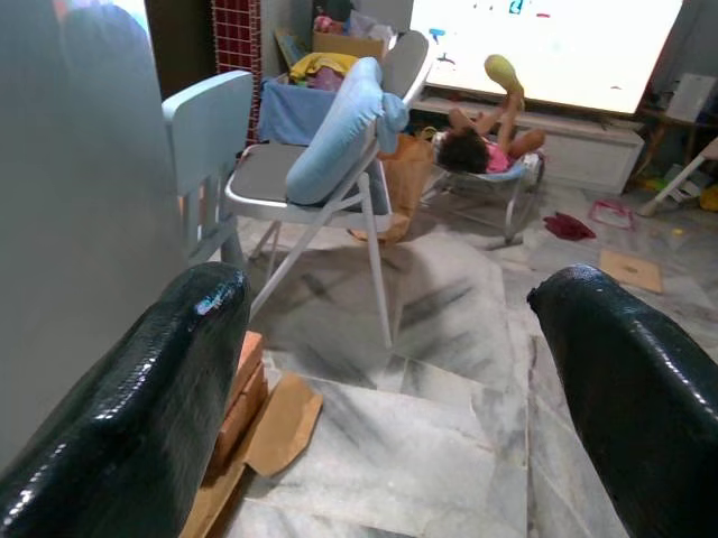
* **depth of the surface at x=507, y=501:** 0.878 m
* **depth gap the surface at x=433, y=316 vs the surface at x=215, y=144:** 0.381 m
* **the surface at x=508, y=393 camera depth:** 1.098 m
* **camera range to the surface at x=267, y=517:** 0.816 m
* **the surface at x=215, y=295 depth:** 0.077 m
